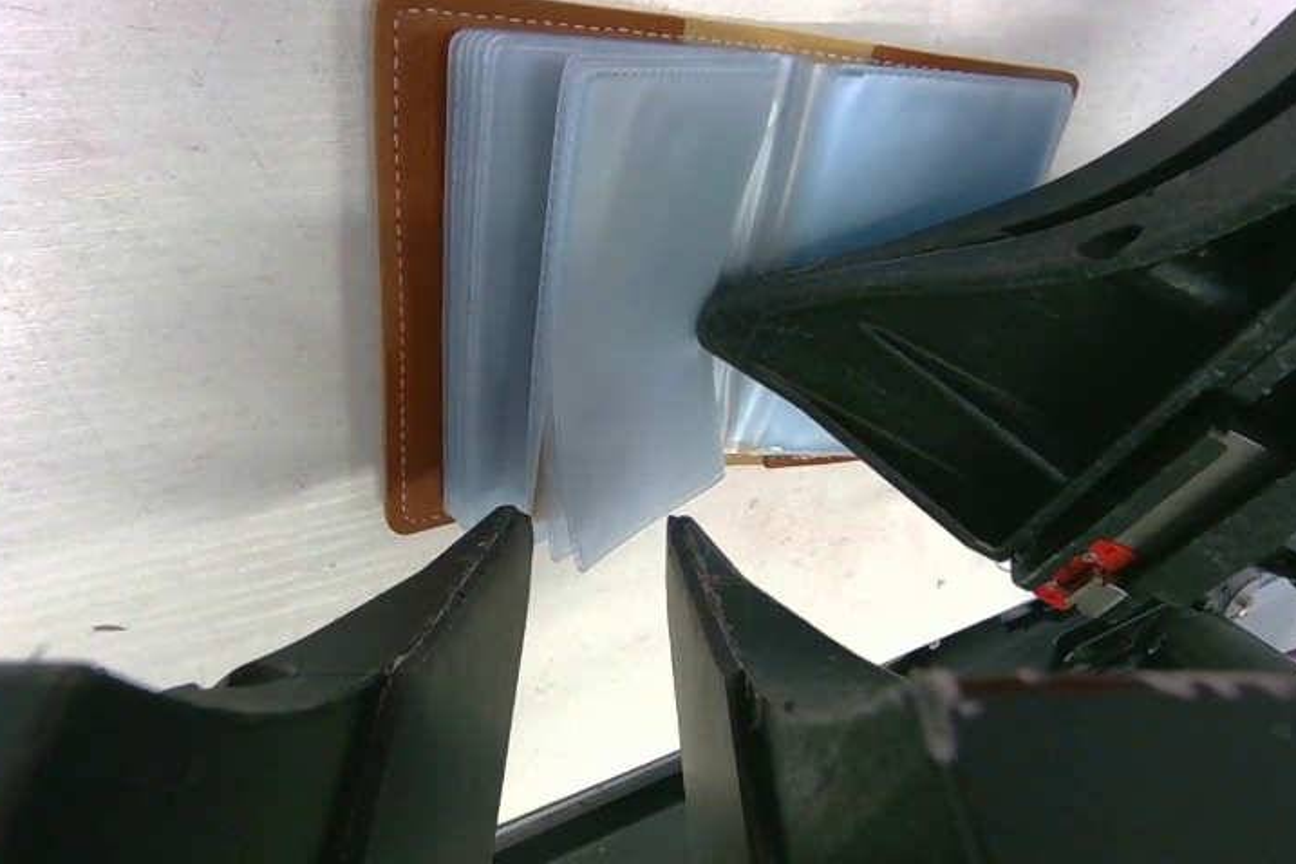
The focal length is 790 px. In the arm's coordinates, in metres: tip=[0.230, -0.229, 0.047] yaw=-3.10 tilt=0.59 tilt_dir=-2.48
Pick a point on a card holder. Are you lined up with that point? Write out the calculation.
Card holder: pixel (413, 268)
Spot straight below the gripper: (564, 491)
Error right in the picture ≈ -0.019 m
Error up in the picture ≈ 0.043 m
Picture right, in the arm's axes = (cos(yaw), sin(yaw)) = (cos(-3.10), sin(-3.10)) = (-0.999, -0.042)
Picture up, in the arm's axes = (-sin(yaw), cos(yaw)) = (0.042, -0.999)
Move = error right × picture right + error up × picture up = -0.019 × (-0.999, -0.042) + 0.043 × (0.042, -0.999) = (0.021, -0.042) m
Target = tip + move = (0.230, -0.229) + (0.021, -0.042) = (0.251, -0.271) m
Length of the move = √(0.021² + (-0.042)²) = 0.047 m
Lined up (within 0.02 m)? 0.047 ≥ 0.02, so no
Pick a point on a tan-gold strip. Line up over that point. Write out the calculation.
Tan-gold strip: pixel (783, 35)
Spot straight below the gripper: (564, 491)
Error right in the picture ≈ 0.062 m
Error up in the picture ≈ 0.079 m
Picture right, in the arm's axes = (cos(yaw), sin(yaw)) = (cos(-3.10), sin(-3.10)) = (-0.999, -0.042)
Picture up, in the arm's axes = (-sin(yaw), cos(yaw)) = (0.042, -0.999)
Move = error right × picture right + error up × picture up = 0.062 × (-0.999, -0.042) + 0.079 × (0.042, -0.999) = (-0.059, -0.082) m
Target = tip + move = (0.230, -0.229) + (-0.059, -0.082) = (0.171, -0.311) m
Length of the move = √((-0.059)² + (-0.082)²) = 0.101 m
Lined up before moving (within 0.02 m)? 0.101 ≥ 0.02, so no
